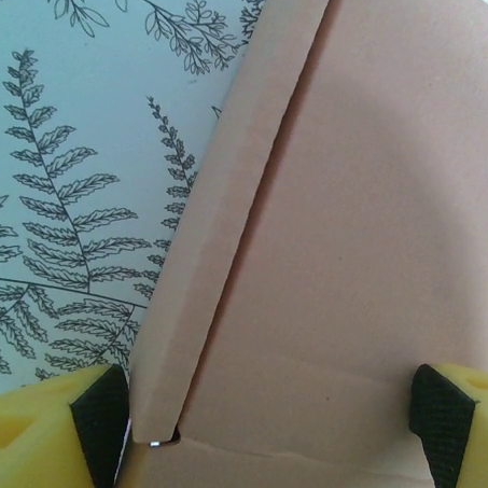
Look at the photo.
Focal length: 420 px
1. how much up/down does the arm need to go, in the gripper's own frame, to face the paper box at pixel (393, 213) straight on
(1) 3.8 centimeters up (2) 3.8 centimeters down
(1)
2. How far forward of the tool tip is the paper box at pixel (393, 213), along the tool axis?
0.7 centimeters.
3. Is the paper box at pixel (393, 213) left or right of the gripper, and by how much?
(1) 2.4 centimeters right (2) 2.4 centimeters left
(1)
